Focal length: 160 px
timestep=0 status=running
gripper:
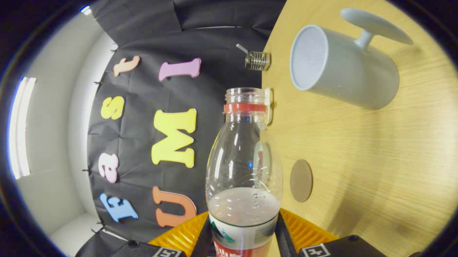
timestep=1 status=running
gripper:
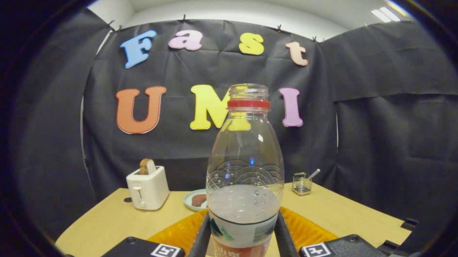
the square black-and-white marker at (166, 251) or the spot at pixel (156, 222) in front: square black-and-white marker at (166, 251)
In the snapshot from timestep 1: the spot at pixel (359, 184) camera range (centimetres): 79.2
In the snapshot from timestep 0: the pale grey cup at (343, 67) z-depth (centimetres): 8.4
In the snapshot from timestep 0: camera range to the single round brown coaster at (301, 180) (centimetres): 33.2
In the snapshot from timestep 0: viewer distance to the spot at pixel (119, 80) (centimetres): 101.7
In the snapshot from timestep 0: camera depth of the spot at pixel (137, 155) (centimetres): 89.5
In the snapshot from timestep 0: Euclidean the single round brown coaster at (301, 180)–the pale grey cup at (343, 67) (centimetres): 32.9
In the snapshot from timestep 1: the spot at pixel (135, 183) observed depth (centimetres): 48.1
